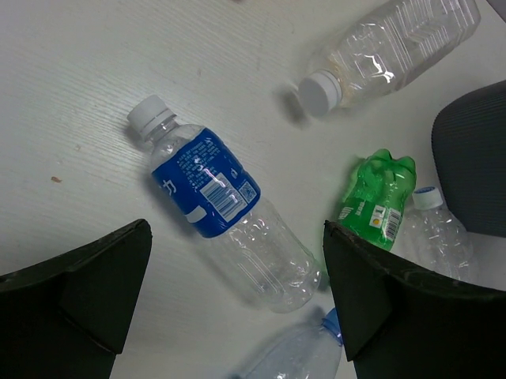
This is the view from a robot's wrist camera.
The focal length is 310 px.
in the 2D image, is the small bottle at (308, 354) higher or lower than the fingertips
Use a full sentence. The small bottle at (308, 354) is lower in the 2D image.
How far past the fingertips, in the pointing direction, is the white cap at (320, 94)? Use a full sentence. Along where the gripper points, the separation between its tips and the white cap at (320, 94) is 17.0 centimetres.
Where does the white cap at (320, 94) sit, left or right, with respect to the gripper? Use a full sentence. In the photo, the white cap at (320, 94) is found to the right of the gripper.
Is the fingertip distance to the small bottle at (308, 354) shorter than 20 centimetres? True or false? false
